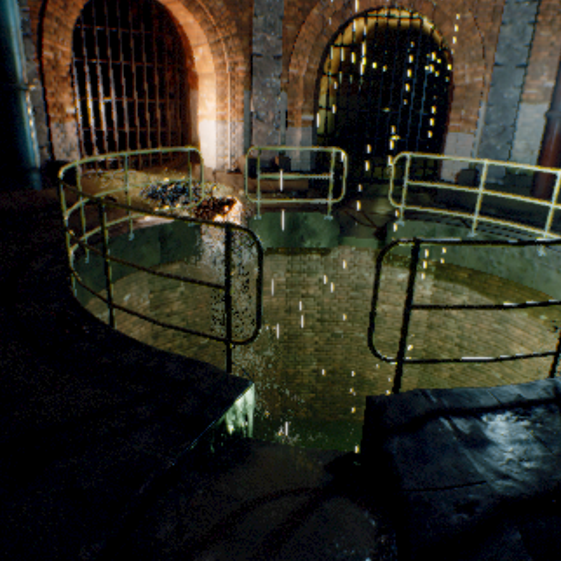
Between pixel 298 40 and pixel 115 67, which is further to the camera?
pixel 115 67

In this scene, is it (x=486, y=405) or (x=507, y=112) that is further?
(x=507, y=112)

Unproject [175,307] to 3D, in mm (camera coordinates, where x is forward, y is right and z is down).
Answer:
(10947, -2041, 618)

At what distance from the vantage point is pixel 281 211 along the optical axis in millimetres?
11446

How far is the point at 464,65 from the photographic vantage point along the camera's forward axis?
13304 mm

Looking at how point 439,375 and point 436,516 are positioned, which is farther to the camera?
point 439,375

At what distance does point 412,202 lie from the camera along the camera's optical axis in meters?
13.6

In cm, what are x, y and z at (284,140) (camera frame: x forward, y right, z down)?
(1440, 13, -330)

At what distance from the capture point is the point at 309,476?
384cm

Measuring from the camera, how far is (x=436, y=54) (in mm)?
26703

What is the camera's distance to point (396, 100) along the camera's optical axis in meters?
27.7

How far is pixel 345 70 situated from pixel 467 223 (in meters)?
15.8

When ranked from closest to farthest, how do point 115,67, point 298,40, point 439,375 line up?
point 439,375
point 298,40
point 115,67

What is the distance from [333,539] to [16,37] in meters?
10.3

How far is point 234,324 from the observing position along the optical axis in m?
12.0

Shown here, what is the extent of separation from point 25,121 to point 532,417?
396 inches

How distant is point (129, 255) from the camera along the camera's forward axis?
9326 mm

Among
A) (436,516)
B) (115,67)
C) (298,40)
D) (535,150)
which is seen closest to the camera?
(436,516)

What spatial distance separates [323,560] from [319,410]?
1037 centimetres

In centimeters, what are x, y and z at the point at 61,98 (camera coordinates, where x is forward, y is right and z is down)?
(1173, -429, -345)

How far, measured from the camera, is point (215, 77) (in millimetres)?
13684

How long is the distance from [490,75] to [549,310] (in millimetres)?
6125

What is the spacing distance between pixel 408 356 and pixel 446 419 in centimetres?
832
